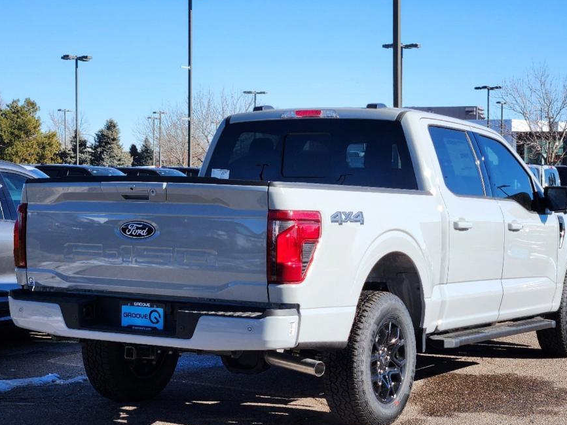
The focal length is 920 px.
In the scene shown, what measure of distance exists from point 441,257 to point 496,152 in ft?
5.55

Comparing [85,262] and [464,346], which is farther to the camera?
[464,346]

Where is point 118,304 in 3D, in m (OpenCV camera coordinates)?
(-0.96, 0.53, 5.33)

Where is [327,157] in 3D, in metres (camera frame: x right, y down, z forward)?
(0.33, -0.40, 6.79)

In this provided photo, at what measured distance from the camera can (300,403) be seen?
21.1 feet

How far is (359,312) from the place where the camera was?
5440 mm

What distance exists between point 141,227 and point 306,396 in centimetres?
215

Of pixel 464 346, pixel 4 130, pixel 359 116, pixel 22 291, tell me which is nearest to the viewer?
pixel 22 291

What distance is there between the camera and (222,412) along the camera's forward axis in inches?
243

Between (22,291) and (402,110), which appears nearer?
(22,291)

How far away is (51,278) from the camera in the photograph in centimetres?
557

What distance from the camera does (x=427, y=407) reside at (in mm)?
6305

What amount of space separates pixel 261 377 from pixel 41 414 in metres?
1.95

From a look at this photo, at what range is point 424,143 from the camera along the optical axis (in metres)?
6.50

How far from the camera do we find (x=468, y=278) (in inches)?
263

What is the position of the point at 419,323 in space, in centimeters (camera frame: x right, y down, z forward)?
(92, 75, 622)

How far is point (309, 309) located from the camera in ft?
16.3

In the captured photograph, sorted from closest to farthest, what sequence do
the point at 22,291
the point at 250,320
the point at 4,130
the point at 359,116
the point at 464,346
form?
the point at 250,320 < the point at 22,291 < the point at 359,116 < the point at 464,346 < the point at 4,130

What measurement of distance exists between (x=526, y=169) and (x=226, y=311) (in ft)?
12.9

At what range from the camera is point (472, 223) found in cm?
667

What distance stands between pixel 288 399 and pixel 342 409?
1195mm

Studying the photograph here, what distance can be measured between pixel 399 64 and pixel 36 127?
184 feet
